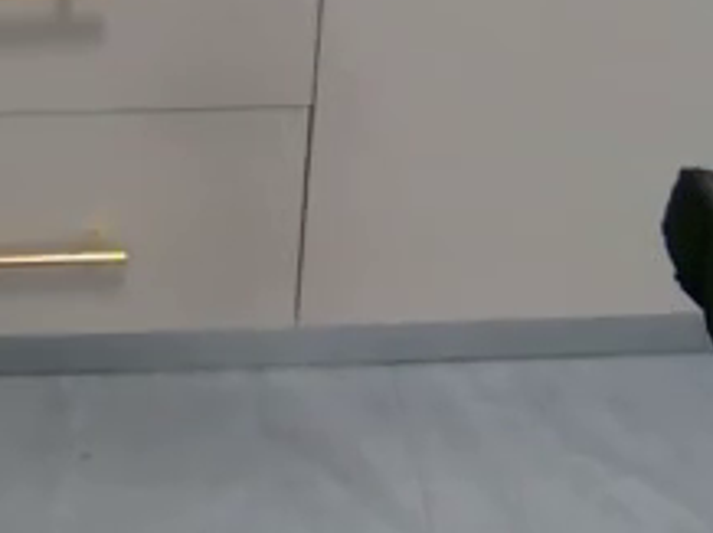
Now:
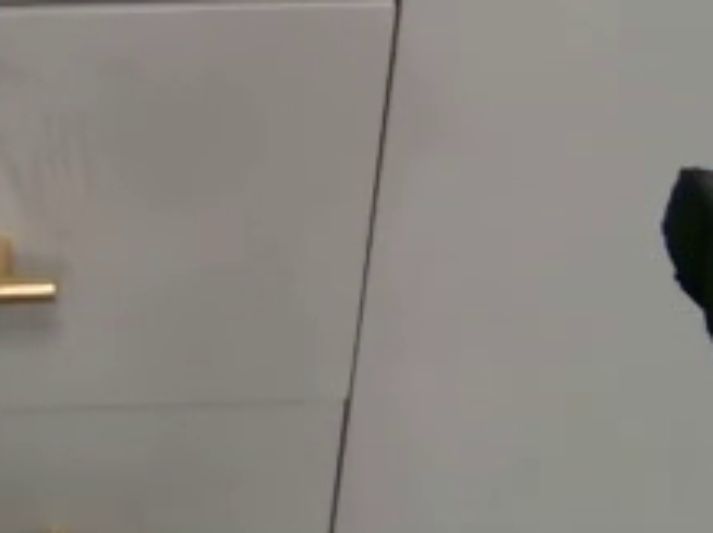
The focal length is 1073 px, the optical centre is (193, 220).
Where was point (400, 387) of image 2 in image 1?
[349, 100]
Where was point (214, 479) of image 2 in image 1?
[213, 185]
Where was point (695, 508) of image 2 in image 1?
[580, 234]
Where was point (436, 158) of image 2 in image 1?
out of view
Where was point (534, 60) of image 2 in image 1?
out of view
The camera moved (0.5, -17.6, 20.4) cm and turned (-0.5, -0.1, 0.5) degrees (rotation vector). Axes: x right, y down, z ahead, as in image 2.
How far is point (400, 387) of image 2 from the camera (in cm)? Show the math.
Match in image 1: (349, 100)
Lens distortion: small
With the camera's turn undone = (349, 100) rotated by (0.5, 0.1, -0.5) degrees = (350, 89)
Shift in y = 89 - 387 = -298 px
Pixels from centre = 89 - 220 = -131 px
Depth = (focal length * move down - pixels from centre * move ahead) / shift = (1073 * (-17.6) - (-131) * 20.4) / (-298) = (-18884.8 - (-2672.4)) / (-298) = -16212.4 / (-298) = 54.4 cm
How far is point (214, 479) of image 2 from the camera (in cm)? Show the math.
Match in image 1: (213, 185)
Lens distortion: small
With the camera's turn undone = (213, 185) rotated by (0.5, 0.1, -0.5) degrees = (215, 175)
Shift in y = 175 - 479 = -304 px
Pixels from centre = 175 - 220 = -45 px
Depth = (focal length * move down - pixels from centre * move ahead) / shift = (1073 * (-17.6) - (-45) * 20.4) / (-304) = (-18884.8 - (-918)) / (-304) = -17966.8 / (-304) = 59.1 cm
